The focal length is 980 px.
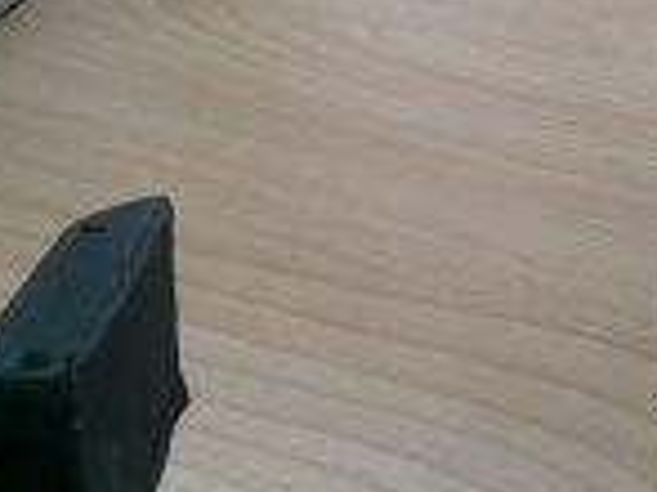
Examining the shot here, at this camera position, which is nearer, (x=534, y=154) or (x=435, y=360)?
(x=435, y=360)

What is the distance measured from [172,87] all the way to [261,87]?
0.100ft

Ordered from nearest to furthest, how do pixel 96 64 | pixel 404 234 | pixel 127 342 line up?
pixel 127 342 < pixel 404 234 < pixel 96 64

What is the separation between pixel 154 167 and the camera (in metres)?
0.280

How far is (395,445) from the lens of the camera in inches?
8.00

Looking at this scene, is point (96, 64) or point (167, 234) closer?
point (167, 234)

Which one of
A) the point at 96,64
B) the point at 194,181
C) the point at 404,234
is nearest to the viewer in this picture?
the point at 404,234

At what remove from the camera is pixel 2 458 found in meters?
0.073

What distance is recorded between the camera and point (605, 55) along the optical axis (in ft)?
0.917

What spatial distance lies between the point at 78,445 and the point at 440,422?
0.141 metres

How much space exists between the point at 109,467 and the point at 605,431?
14.0 cm

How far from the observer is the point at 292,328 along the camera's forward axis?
9.05 inches

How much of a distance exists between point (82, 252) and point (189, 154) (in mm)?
192

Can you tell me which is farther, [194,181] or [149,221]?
[194,181]

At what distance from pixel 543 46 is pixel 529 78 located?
0.015 meters

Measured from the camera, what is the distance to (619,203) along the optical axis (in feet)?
0.782

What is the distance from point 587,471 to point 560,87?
12.2 cm

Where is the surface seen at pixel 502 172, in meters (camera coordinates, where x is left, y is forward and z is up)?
(-0.046, 0.254, 0.019)

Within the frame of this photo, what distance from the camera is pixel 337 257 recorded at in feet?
0.798

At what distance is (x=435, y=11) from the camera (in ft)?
1.017

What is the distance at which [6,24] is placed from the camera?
13.80 inches

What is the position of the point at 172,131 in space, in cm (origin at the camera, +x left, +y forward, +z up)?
(4.6, 28.9, 3.4)

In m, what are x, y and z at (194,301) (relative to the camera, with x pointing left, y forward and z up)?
(0.033, 0.241, -0.014)
